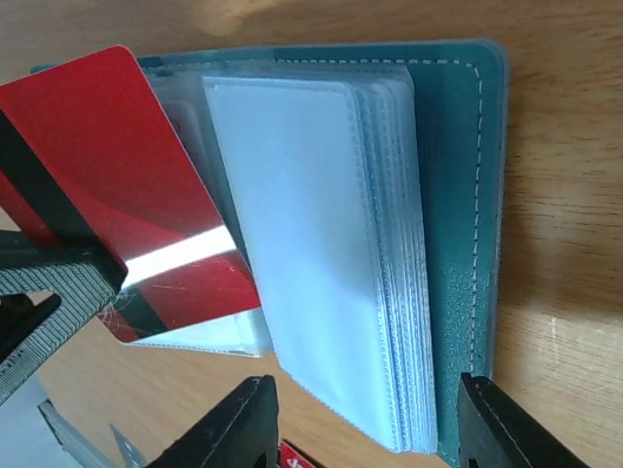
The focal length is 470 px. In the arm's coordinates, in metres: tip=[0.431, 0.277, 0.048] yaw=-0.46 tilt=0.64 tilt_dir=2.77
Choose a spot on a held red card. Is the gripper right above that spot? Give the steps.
Held red card: at (120, 180)
Going straight down, the gripper lands at: (402, 363)
Offset right in the picture ≈ -0.083 m
Offset up in the picture ≈ 0.028 m
Picture right, in the arm's axes = (cos(yaw), sin(yaw)) = (cos(-0.46), sin(-0.46)) = (0.896, -0.444)
Picture up, in the arm's axes = (-sin(yaw), cos(yaw)) = (0.444, 0.896)
Move = offset right × picture right + offset up × picture up = -0.083 × (0.896, -0.444) + 0.028 × (0.444, 0.896) = (-0.062, 0.062) m
New position = tip + move = (0.431, 0.277) + (-0.062, 0.062) = (0.369, 0.339) m
Distance to move = √((-0.062)² + 0.062²) = 0.088 m
Lined up (within 0.02 m)? 0.088 ≥ 0.02, so no
